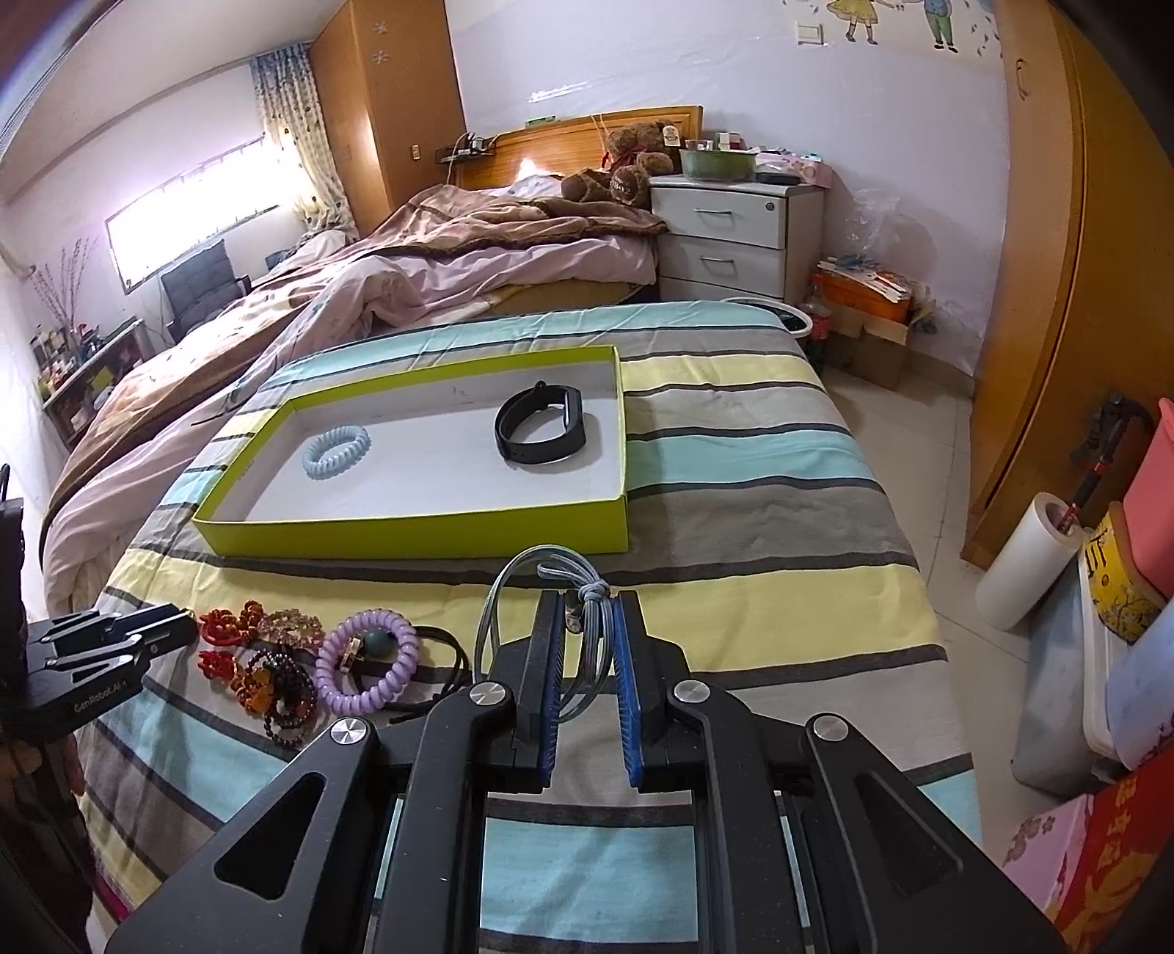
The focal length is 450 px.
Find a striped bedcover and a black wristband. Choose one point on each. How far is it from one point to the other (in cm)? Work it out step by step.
Striped bedcover: pixel (768, 558), depth: about 19.0 cm
Black wristband: pixel (527, 402), depth: about 28.6 cm
Gap across the image: about 14.8 cm
Depth gap = 28.6 - 19.0 = 9.6 cm
Total distance = sqrt(gap across the image^2 + depth gap^2) = sqrt(14.8^2 + 9.6^2) = 17.6 cm
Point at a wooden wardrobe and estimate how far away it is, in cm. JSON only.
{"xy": [393, 147], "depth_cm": 166.6}
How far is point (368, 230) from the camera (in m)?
2.13
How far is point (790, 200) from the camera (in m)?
0.86
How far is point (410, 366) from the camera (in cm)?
39.3
